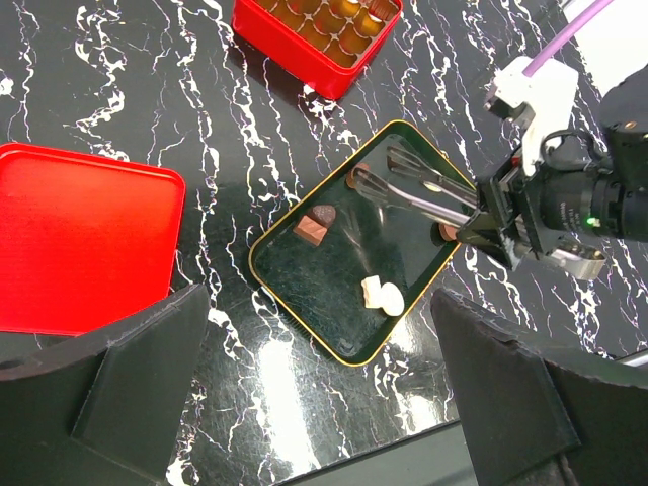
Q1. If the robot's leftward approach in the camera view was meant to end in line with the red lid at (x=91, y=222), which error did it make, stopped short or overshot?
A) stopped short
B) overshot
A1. A

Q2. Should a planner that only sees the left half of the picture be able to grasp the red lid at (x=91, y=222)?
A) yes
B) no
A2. A

